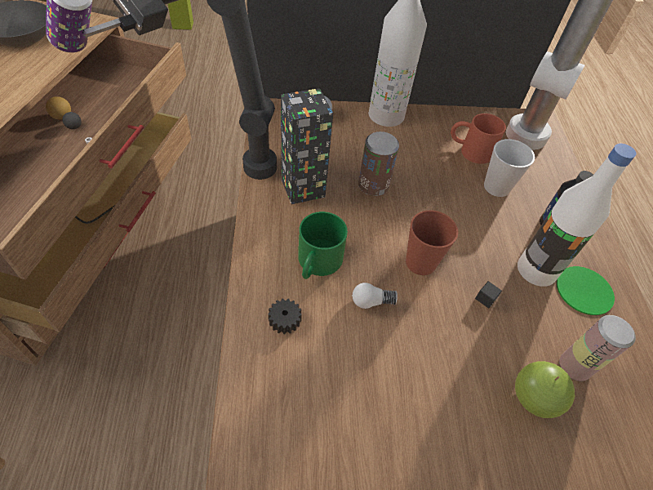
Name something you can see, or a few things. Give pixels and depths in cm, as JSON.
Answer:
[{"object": "block", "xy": [488, 294], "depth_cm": 85.0}, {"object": "box", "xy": [305, 144], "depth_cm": 86.6}, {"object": "can", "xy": [378, 163], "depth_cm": 93.6}, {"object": "cup", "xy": [431, 233], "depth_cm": 89.6}]

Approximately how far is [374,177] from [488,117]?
0.32 m

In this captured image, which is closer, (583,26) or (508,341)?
(508,341)

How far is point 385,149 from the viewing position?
92.2 centimetres

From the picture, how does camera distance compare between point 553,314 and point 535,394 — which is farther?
point 553,314

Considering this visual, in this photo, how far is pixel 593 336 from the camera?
0.72 metres

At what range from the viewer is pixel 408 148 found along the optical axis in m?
1.11

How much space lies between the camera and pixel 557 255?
83.0 cm

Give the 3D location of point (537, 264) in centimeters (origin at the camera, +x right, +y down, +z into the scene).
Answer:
(37.8, 3.4, 86.9)

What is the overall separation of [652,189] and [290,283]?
1.82 meters

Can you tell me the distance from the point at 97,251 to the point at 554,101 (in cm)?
114.1

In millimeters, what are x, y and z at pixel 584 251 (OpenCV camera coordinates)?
(511, 12, 963)

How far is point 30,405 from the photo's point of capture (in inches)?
51.77

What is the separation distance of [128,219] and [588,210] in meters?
1.12

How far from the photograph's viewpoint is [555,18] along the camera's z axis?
122.3cm

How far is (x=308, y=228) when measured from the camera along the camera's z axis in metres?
0.89

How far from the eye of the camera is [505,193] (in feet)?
3.37

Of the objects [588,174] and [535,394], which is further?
[588,174]
